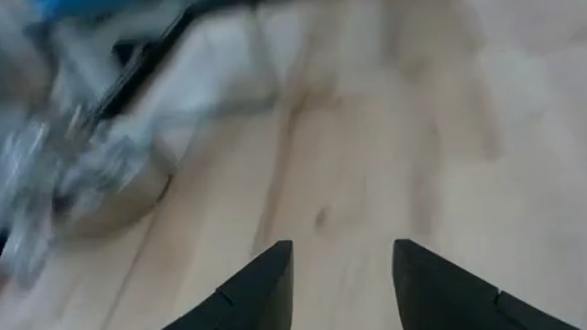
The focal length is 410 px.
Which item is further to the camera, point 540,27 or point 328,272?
point 540,27

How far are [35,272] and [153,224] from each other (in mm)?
85

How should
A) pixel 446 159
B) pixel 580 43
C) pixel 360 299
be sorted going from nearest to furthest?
pixel 360 299
pixel 446 159
pixel 580 43

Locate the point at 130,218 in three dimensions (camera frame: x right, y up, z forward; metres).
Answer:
(-0.134, -0.044, 0.338)

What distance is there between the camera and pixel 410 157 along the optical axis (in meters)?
0.308

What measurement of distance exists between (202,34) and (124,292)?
0.452 meters

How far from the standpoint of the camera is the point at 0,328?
29.1 cm

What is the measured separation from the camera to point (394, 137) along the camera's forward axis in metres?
0.331

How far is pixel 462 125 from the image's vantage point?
320 millimetres

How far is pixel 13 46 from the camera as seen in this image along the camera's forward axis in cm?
28.4

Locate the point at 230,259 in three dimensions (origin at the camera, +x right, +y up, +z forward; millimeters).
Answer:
(-43, -66, 281)

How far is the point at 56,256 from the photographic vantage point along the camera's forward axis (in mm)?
335

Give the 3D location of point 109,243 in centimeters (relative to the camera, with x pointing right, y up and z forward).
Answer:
(-14.7, -6.3, 32.9)

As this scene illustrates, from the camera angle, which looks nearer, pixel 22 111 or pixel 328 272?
pixel 328 272

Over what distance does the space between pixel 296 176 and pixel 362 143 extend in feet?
0.203

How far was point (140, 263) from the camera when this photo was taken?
0.302m

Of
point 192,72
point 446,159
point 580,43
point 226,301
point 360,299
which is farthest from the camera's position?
point 192,72

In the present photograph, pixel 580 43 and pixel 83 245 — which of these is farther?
pixel 580 43

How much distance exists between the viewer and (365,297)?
9.11 inches

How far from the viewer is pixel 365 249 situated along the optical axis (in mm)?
257

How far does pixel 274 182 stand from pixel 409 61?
197mm

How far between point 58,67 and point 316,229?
233 millimetres

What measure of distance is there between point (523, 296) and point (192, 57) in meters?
0.503
